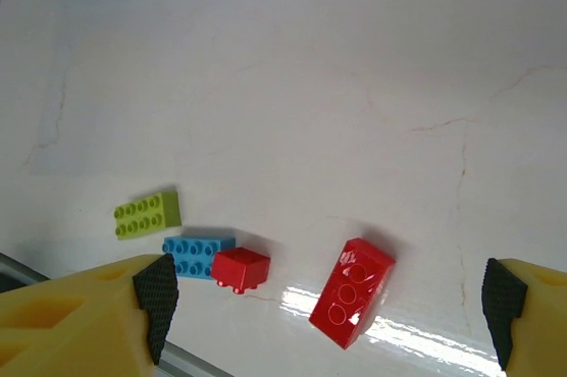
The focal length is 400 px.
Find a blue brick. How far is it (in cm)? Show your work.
Position in the image: (194, 254)
Edge pixels: (198, 277), (199, 238)
Apparent size = √((199 - 198)² + (277 - 238)²) = 39 px
Actual size ≈ 3.0 cm
Distance = focal length · actual size / apparent size = 400 · 3.0 / 39 = 30.8 cm
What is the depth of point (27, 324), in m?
0.068
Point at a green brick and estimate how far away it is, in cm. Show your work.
Position in the image: (146, 216)
Edge pixels: (142, 198), (151, 233)
Apparent size = √((151 - 142)² + (233 - 198)²) = 36 px
Actual size ≈ 3.2 cm
Distance = focal length · actual size / apparent size = 400 · 3.2 / 36 = 35.6 cm
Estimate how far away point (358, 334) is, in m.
0.268
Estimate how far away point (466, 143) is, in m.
0.261
